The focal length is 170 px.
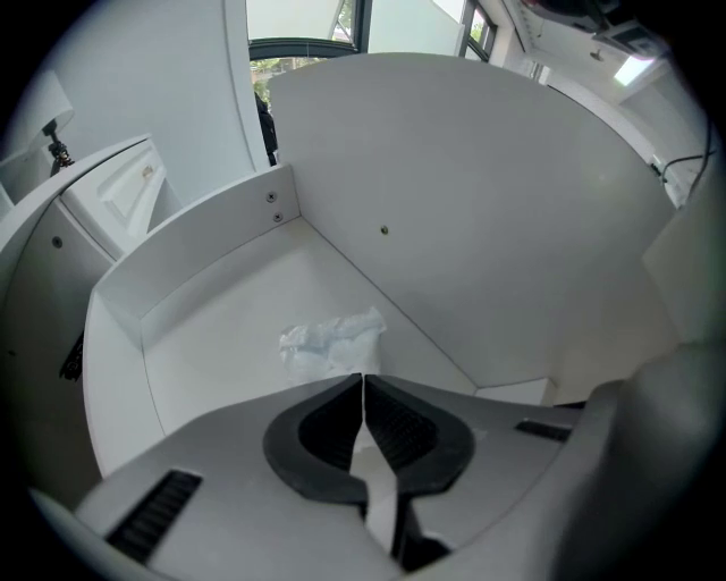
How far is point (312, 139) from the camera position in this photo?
0.124m

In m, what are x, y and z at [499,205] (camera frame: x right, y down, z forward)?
(0.061, -0.038, 0.060)

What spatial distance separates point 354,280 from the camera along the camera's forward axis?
197mm

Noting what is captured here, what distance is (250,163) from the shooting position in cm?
76.5

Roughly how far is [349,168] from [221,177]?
1.124 meters

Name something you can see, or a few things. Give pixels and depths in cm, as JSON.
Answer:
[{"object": "loose wad", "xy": [331, 342], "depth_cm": 13.8}, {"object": "open white drawer", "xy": [205, 244], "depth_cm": 16.7}]

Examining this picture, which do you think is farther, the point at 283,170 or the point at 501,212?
the point at 283,170

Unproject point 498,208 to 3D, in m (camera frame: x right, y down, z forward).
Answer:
(0.061, -0.037, 0.061)

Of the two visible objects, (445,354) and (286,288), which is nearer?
(445,354)

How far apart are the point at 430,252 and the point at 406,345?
0.099 metres

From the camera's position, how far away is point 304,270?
0.651 feet

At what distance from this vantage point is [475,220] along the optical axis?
0.242 feet

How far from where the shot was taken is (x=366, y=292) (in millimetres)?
191

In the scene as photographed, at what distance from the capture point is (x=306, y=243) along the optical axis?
0.718ft

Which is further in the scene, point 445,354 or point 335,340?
point 445,354

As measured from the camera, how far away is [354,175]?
11.8cm

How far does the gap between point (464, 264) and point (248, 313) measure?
20.3 cm

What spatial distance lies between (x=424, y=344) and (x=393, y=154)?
0.541ft
